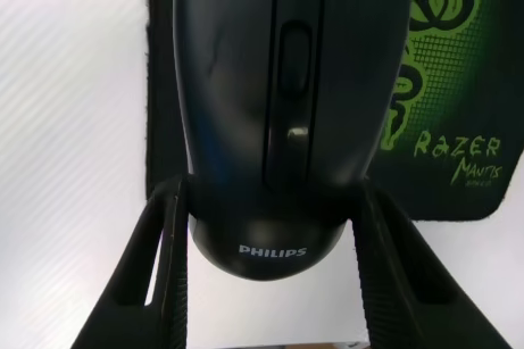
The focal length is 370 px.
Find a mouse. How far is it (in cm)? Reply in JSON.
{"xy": [287, 63], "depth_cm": 8.6}
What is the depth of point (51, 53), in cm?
19.4
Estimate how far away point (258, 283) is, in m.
0.281
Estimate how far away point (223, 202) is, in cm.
10.5
